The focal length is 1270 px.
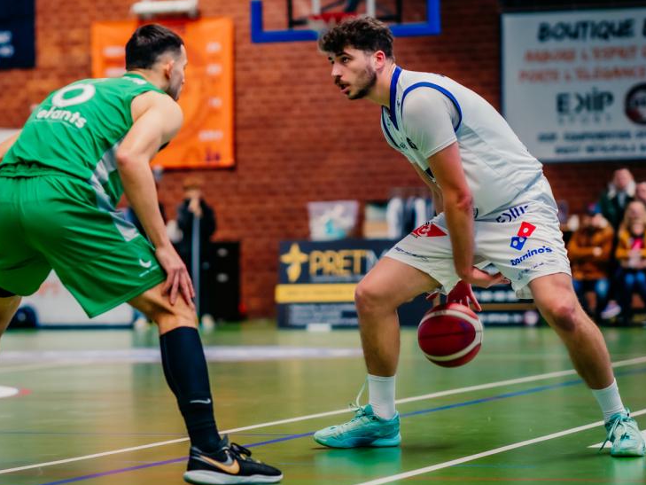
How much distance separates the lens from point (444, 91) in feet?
18.2

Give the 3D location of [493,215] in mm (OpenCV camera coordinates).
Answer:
(766, -120, 5725)

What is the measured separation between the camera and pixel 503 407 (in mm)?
7506

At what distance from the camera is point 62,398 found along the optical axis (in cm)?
865

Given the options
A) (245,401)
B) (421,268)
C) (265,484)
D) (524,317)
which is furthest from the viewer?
(524,317)

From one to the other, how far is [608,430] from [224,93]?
642 inches

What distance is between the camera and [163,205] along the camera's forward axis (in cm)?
2091

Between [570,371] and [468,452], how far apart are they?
4.45 meters

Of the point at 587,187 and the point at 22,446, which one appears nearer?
the point at 22,446

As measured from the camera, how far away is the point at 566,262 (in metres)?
5.60

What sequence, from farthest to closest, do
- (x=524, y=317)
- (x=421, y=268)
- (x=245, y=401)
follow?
(x=524, y=317), (x=245, y=401), (x=421, y=268)

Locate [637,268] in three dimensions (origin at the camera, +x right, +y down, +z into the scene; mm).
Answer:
(4080, 333, 16558)

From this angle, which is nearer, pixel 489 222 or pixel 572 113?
pixel 489 222

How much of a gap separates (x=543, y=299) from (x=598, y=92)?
51.1ft

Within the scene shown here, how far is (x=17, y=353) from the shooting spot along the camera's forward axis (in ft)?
44.0

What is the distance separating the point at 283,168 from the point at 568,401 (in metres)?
14.0

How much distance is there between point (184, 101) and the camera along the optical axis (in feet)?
69.8

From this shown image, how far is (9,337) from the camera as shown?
1634 cm

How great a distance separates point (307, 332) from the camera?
16757mm

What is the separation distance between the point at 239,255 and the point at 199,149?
1.97m

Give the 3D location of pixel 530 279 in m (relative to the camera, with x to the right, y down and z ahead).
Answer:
(0.90, 0.16, 5.55)

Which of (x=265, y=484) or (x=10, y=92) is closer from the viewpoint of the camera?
(x=265, y=484)

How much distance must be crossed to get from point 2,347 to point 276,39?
575 centimetres
